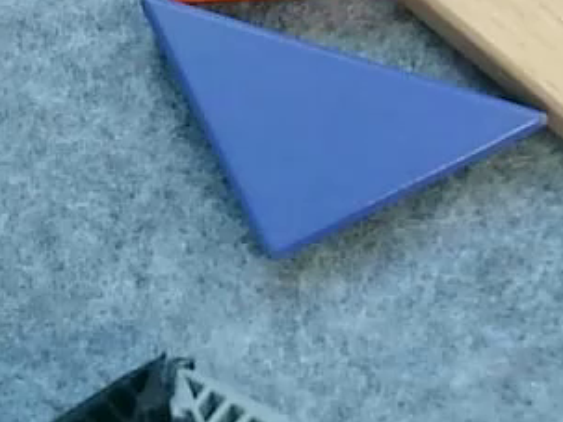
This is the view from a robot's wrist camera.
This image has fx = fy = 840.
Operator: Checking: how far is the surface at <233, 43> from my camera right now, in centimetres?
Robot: 13.0cm, roughly.
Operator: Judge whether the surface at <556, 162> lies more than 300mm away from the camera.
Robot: No
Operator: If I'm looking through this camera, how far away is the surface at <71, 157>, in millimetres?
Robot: Around 139mm.
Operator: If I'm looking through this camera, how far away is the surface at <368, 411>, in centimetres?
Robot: 13.1cm, roughly.
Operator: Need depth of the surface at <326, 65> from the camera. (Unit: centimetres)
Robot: Depth: 12.9cm.
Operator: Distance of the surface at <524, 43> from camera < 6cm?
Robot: No
